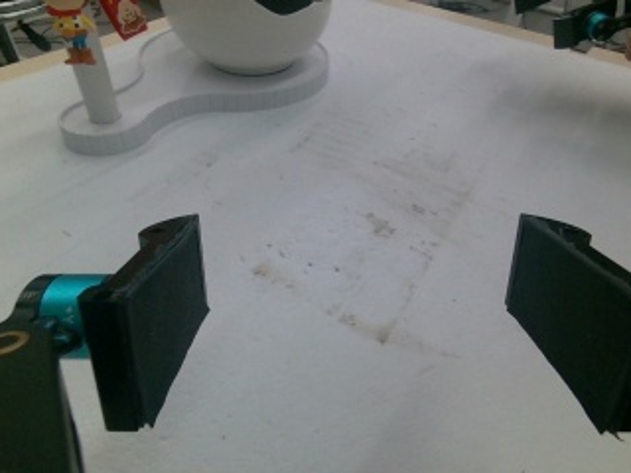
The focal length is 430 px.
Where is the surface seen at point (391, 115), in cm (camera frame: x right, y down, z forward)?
(6.2, -9.9, 34.9)

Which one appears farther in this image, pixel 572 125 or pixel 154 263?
pixel 572 125

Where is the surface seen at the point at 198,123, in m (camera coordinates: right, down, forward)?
(-0.087, -0.084, 0.317)

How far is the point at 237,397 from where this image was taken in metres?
0.17

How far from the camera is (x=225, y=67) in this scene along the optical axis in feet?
1.12

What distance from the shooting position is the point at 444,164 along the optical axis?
30.2 cm

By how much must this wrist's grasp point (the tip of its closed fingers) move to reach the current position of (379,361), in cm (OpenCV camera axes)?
(1.7, 4.7, 7.3)

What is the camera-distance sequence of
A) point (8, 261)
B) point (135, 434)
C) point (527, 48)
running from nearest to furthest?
1. point (135, 434)
2. point (8, 261)
3. point (527, 48)

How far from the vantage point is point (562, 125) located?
0.36 meters

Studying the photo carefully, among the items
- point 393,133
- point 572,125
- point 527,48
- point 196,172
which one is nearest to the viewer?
point 196,172

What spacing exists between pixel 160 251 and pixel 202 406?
0.10 meters

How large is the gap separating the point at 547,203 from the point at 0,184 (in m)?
0.34

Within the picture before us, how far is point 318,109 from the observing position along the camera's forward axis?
345mm

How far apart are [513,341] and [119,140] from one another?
0.26m

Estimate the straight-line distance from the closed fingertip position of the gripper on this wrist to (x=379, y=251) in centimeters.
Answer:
12.5

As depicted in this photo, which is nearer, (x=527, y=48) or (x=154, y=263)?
(x=154, y=263)

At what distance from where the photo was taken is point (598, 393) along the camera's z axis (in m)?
0.08

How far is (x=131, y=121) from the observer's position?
29.0 centimetres

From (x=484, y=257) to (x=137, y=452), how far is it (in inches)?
7.53

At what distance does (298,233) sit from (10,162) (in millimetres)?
190

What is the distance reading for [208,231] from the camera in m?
0.24

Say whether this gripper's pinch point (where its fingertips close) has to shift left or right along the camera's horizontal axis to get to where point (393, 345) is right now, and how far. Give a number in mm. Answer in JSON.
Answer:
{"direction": "right", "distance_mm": 24}

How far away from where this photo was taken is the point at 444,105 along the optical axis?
368mm

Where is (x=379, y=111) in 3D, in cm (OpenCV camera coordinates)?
(5.3, -10.3, 35.1)

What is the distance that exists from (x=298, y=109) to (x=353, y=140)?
0.06m

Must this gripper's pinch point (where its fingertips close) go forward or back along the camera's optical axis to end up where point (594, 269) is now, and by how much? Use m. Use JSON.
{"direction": "back", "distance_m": 0.035}

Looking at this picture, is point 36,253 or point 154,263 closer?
point 154,263
